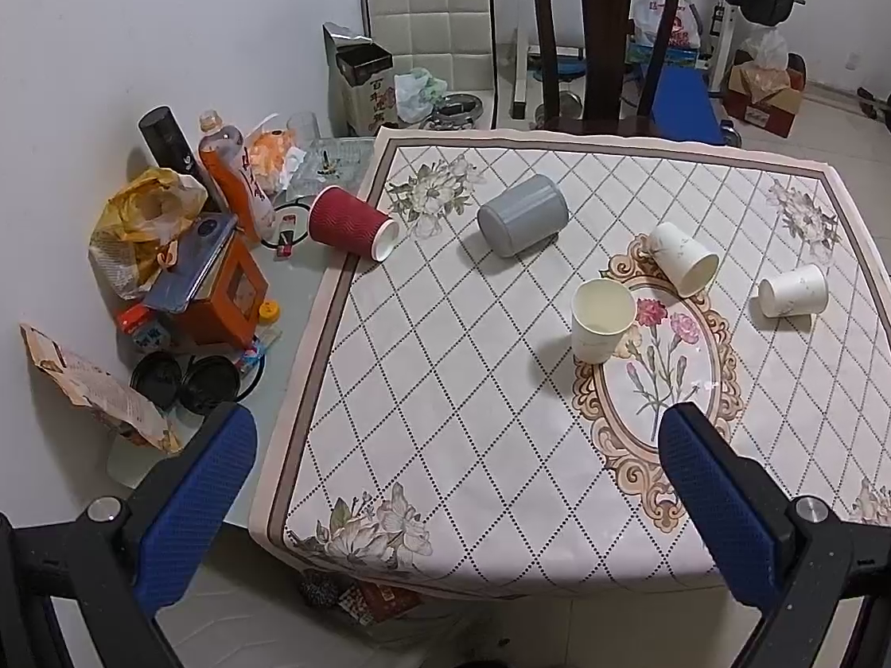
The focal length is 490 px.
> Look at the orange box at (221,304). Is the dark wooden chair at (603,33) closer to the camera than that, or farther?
farther
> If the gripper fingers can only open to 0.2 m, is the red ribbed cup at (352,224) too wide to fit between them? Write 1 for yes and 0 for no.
0
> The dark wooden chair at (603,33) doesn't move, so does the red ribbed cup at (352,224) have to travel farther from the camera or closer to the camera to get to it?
farther
